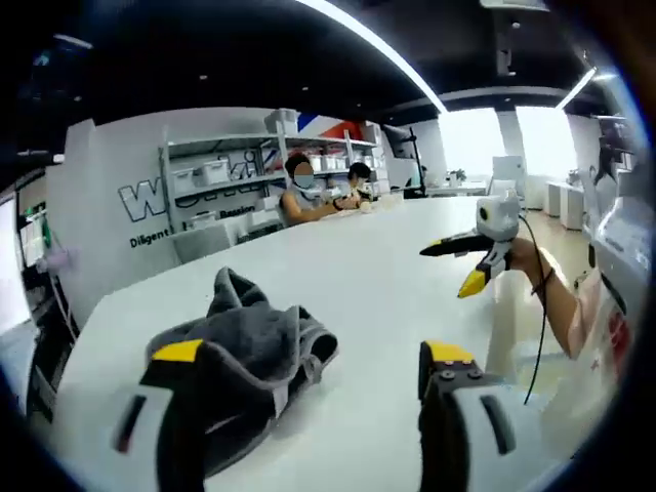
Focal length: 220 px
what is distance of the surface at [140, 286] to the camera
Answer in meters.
0.42m

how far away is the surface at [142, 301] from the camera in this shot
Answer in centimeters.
34cm

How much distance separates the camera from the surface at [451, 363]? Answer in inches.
3in

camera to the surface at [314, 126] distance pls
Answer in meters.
2.59m

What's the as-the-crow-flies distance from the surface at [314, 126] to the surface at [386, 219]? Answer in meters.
2.37m

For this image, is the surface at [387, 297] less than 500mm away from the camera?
yep

